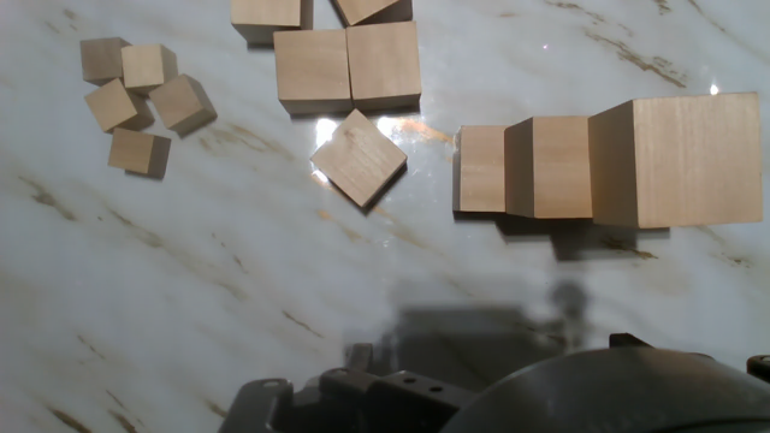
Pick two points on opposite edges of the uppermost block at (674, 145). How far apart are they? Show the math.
Physical size ≈ 5.9 cm
Edge pixels: (672, 98), (679, 225)
Size in pixels = √((679 − 672)² + (225 − 98)²) = 127 px
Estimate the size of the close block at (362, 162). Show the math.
Physical size ≈ 4.9 cm
Edge pixels: (332, 134), (385, 182)
Size in pixels = √((385 − 332)² + (182 − 134)²) = 72 px
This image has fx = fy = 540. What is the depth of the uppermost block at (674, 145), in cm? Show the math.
Depth = focal length × physical size ÷ size in pixels = 540 × 5.9 ÷ 127 = 25.1 cm
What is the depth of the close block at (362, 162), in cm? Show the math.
Depth = focal length × physical size ÷ size in pixels = 540 × 4.9 ÷ 72 = 36.8 cm
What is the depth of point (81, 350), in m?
0.43
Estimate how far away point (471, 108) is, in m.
0.42
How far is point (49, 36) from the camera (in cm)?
42.4
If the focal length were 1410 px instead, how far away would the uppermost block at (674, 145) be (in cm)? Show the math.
Depth = focal length × physical size ÷ size in pixels = 1410 × 5.9 ÷ 127 = 65.5 cm
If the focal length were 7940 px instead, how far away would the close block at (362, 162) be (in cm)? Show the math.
Depth = focal length × physical size ÷ size in pixels = 7940 × 4.9 ÷ 72 = 540.4 cm
